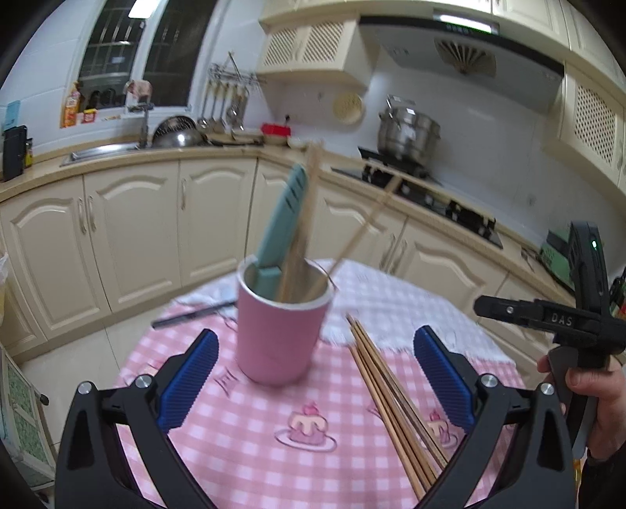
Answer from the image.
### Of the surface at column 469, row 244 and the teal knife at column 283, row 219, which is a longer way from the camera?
The surface at column 469, row 244

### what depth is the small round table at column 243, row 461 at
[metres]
~0.141 m

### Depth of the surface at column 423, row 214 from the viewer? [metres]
~0.733 m

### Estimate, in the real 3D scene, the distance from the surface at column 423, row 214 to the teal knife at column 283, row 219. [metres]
~0.661 m

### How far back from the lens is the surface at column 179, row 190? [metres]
~0.894 m

